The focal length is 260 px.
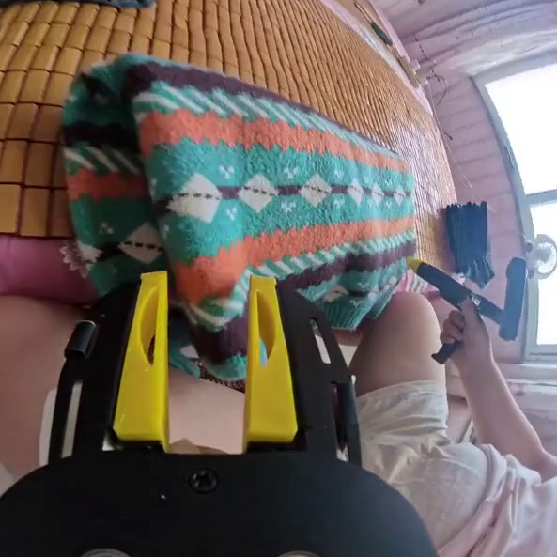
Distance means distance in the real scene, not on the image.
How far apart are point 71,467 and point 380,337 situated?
73.6 cm

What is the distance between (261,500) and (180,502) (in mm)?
16

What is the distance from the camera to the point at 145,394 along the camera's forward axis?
6.3 centimetres

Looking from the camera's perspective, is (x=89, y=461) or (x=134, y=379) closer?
(x=89, y=461)

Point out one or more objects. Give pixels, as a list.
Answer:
- black cloth (468, 236)
- sweater (248, 199)

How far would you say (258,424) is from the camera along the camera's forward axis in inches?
2.56

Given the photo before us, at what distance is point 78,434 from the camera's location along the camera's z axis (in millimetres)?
48

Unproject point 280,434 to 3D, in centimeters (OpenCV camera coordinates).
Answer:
(0.2, 4.1, 6.4)

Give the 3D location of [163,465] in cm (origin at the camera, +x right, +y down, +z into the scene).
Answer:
(-2.2, 4.1, 4.5)

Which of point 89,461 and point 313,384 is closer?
point 89,461

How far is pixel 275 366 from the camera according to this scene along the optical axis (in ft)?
0.267

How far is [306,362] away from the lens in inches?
3.39

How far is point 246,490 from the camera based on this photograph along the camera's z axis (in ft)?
0.148

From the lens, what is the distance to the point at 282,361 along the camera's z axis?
0.084 metres

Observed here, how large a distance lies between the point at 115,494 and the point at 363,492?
5.4 cm

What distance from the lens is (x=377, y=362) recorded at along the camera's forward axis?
0.639 m
